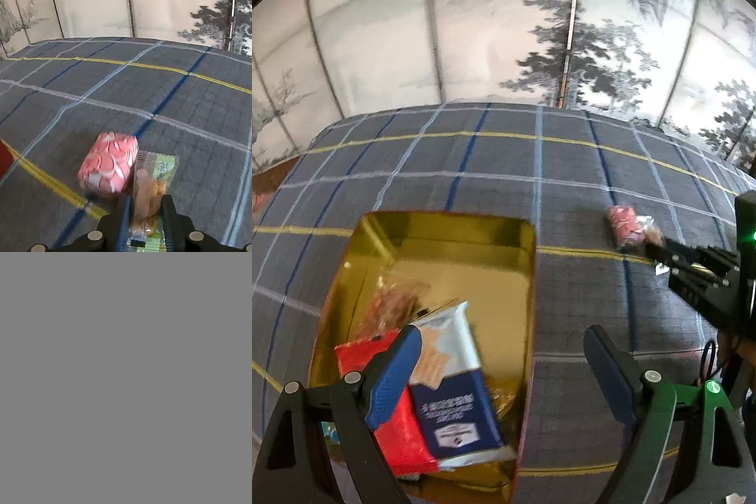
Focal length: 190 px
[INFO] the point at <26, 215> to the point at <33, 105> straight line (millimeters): 172
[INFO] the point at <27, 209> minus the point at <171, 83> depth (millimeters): -105
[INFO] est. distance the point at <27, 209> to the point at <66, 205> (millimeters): 39
